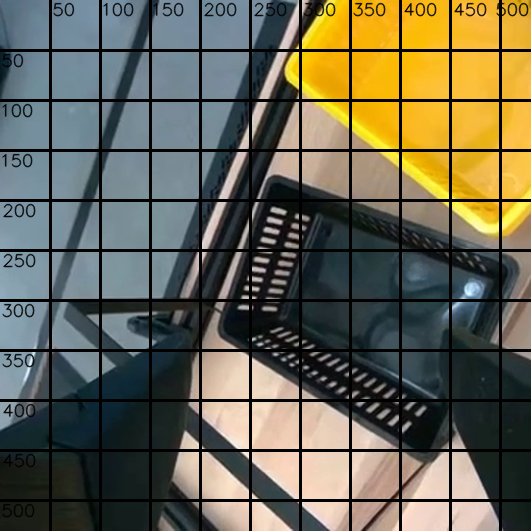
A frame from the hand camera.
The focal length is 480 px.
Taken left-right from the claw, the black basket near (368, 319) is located 6 cm to the right.
